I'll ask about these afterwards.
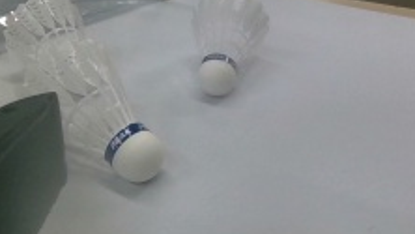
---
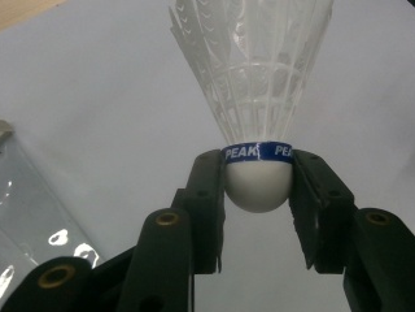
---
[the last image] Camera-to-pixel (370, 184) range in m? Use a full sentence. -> Judging by eye, pixel (370, 184) is 0.299 meters from the camera.
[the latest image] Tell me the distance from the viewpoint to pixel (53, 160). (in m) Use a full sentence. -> Judging by eye, pixel (53, 160) is 0.260 meters from the camera.
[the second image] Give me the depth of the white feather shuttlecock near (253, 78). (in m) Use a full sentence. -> The white feather shuttlecock near (253, 78) appears at a camera distance of 0.091 meters.
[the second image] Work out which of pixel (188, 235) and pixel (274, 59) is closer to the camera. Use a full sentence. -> Looking at pixel (188, 235) and pixel (274, 59), the camera sits closer to pixel (188, 235).
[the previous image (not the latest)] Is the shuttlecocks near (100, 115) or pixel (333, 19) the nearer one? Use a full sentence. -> Comparing the shuttlecocks near (100, 115) with pixel (333, 19), the nearer to the camera is the shuttlecocks near (100, 115).
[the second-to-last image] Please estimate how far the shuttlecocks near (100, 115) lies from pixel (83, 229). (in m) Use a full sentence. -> The Euclidean distance from the shuttlecocks near (100, 115) to pixel (83, 229) measures 0.055 meters.
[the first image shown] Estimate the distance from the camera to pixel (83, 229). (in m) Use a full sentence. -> The distance from the camera to pixel (83, 229) is 0.186 meters.
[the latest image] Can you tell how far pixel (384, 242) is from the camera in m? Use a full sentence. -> Pixel (384, 242) sits 0.059 meters from the camera.
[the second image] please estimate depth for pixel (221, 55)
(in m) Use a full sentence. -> Pixel (221, 55) sits 0.092 meters from the camera.
